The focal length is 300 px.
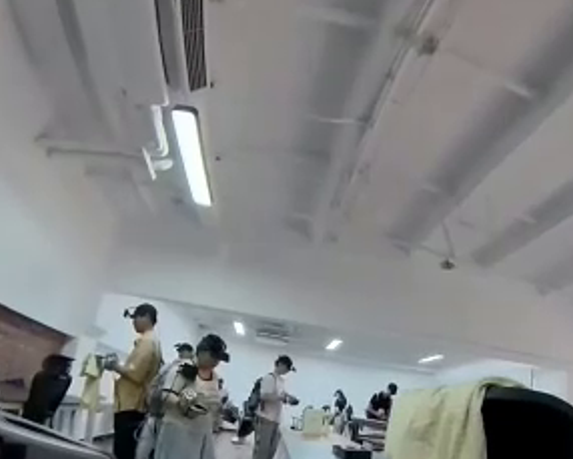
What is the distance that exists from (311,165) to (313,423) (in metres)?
2.809

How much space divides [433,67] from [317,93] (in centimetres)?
94.1

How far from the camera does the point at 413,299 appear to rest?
12.896 ft

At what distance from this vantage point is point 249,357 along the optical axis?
4.691 m

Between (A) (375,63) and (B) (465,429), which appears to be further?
(A) (375,63)

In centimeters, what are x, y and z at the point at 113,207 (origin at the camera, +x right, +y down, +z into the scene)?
(-239.0, -39.3, 429.5)

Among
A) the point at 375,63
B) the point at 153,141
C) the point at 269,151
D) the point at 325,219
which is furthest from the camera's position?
the point at 325,219

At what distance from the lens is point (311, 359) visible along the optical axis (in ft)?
15.032

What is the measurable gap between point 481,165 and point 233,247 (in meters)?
3.196

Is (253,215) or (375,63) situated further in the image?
(253,215)

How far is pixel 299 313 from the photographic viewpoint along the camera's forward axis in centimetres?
392.0

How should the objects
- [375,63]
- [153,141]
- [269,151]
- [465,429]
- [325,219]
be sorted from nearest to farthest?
[465,429] → [375,63] → [153,141] → [269,151] → [325,219]

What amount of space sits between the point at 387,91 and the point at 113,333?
418.6 cm

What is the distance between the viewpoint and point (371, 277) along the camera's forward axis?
13.346ft

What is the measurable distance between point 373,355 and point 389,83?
393.7 cm

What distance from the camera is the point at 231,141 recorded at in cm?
325.0

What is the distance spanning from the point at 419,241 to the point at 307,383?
284.3cm

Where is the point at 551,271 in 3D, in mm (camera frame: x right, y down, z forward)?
(3889, 377, 3394)

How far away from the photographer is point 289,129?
2985 mm

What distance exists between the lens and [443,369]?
4.184 meters

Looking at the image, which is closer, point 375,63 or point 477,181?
point 375,63

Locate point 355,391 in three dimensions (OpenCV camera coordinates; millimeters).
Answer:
(1031, 2599, 4318)

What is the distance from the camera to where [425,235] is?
367.5 cm
